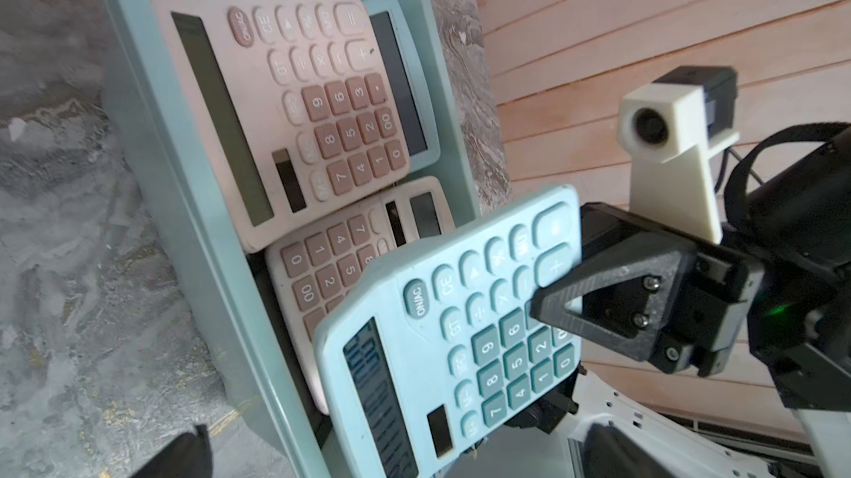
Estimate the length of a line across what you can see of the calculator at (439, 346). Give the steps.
Physical size ≈ 14.2 cm
Edges: (337, 437), (579, 222)
Size in pixels = sqrt((579 - 337)^2 + (437 - 222)^2) = 324 px
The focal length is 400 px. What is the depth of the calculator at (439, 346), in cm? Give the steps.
Distance from the camera = focal length * physical size / size in pixels = 400 * 14.2 / 324 = 17.5 cm
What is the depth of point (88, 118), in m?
0.253
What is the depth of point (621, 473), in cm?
8.1
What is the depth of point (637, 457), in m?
0.081
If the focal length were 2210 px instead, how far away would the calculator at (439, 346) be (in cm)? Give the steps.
Distance from the camera = focal length * physical size / size in pixels = 2210 * 14.2 / 324 = 96.9 cm
